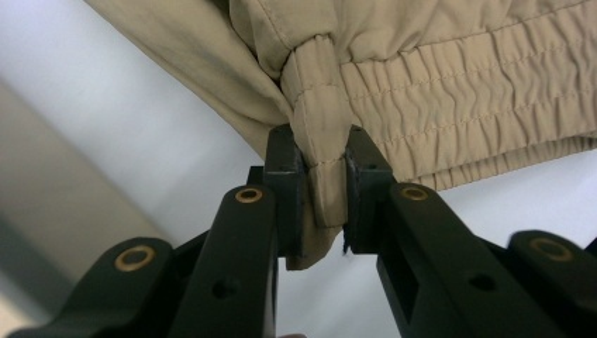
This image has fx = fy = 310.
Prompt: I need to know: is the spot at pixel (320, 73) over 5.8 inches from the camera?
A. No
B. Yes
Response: A

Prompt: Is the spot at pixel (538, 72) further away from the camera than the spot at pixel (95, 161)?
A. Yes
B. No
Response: B

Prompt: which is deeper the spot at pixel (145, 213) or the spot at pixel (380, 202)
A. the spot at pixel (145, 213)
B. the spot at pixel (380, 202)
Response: A

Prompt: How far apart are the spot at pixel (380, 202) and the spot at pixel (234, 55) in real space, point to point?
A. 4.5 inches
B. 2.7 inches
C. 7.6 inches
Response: B

